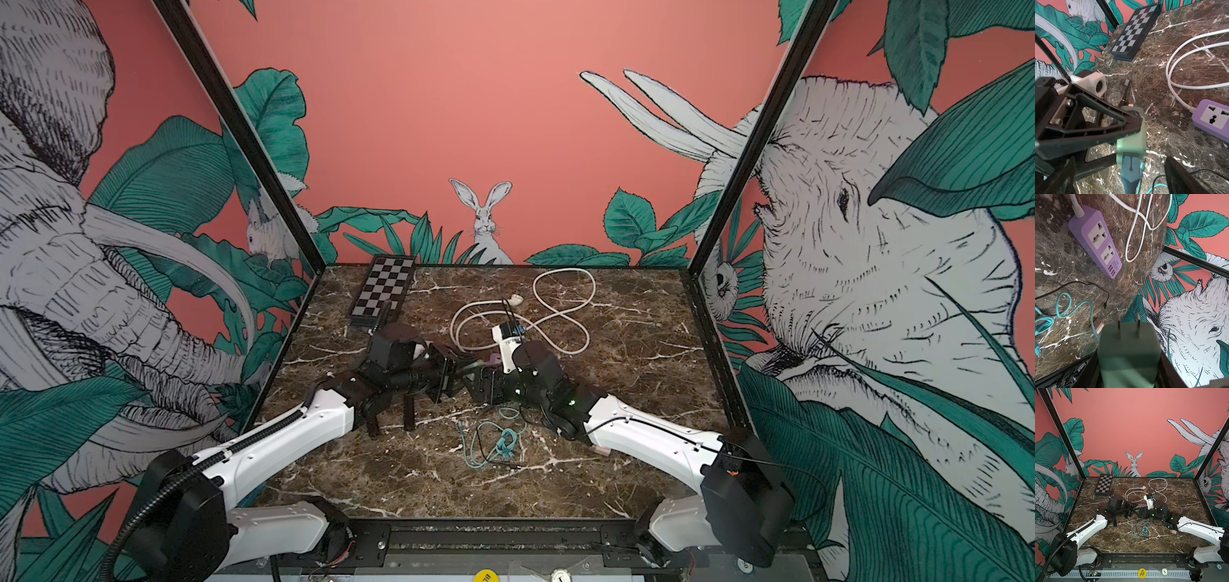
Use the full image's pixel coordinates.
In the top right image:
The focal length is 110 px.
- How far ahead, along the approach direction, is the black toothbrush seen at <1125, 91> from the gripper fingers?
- 28.3 cm
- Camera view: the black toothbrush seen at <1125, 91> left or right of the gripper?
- Right
